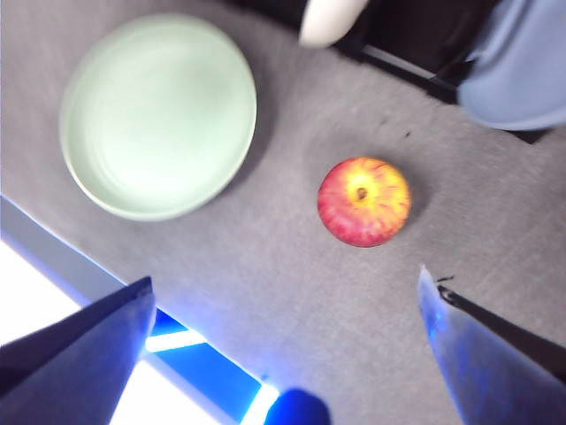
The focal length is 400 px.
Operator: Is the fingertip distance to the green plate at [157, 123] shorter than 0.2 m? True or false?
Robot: false
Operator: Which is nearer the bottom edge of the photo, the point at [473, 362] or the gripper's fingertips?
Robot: The point at [473, 362] is closer to the bottom edge than the gripper's fingertips.
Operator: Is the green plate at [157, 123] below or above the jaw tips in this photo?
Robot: The green plate at [157, 123] appears above the jaw tips in the photo.
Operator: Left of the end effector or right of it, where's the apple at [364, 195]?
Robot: From what I can see, right.
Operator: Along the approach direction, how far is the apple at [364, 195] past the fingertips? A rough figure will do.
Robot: 0.17 m ahead.
